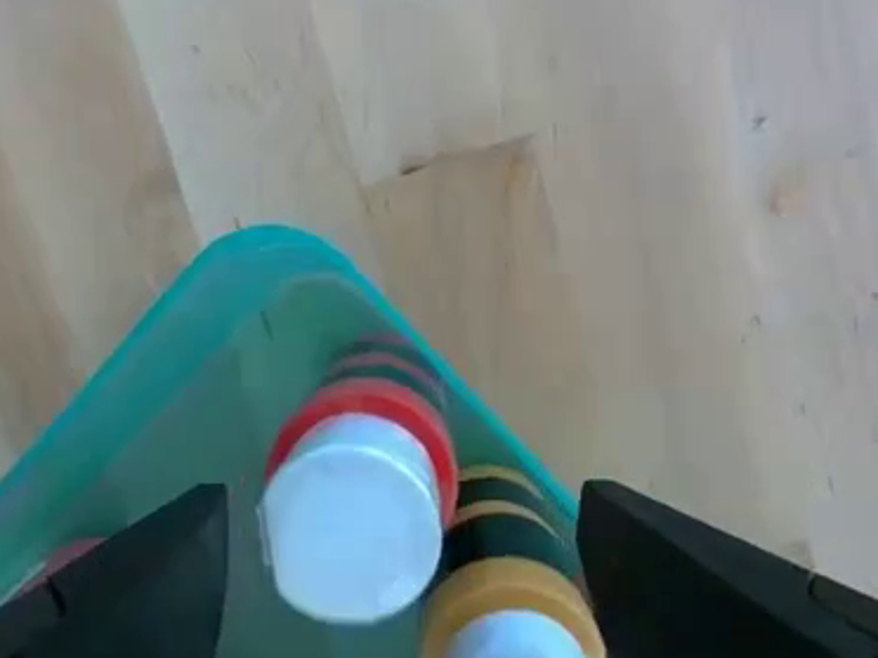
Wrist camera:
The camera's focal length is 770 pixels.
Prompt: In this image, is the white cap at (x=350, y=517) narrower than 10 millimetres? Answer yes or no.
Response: No.

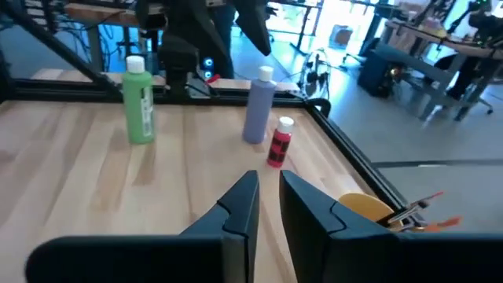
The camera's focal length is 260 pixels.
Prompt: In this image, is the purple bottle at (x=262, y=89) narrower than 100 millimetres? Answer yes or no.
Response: Yes.

